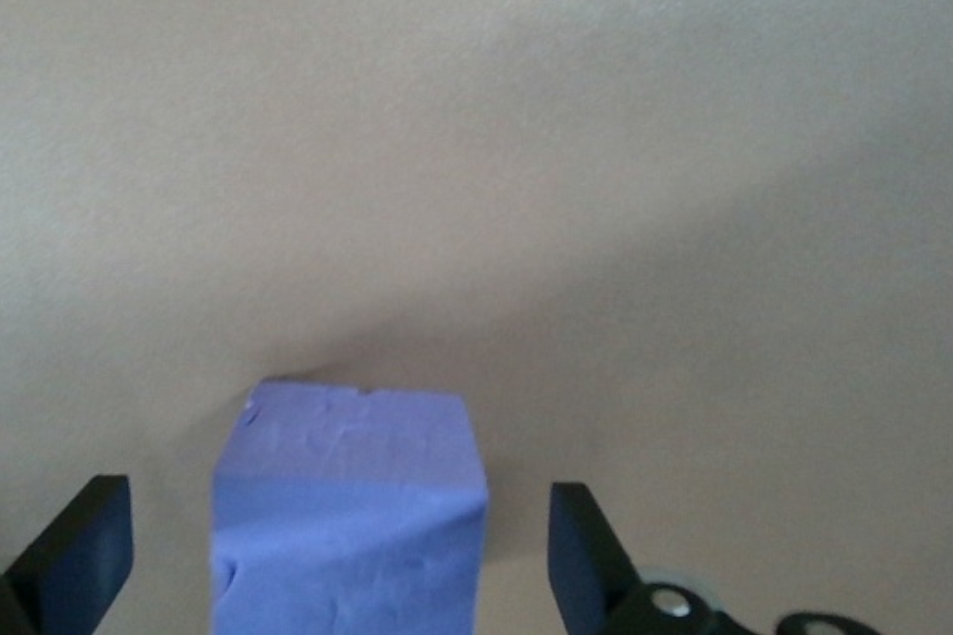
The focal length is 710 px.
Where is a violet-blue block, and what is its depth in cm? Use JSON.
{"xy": [349, 490], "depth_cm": 14.6}
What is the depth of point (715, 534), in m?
0.22
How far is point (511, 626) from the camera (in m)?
0.22
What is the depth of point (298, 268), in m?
0.20
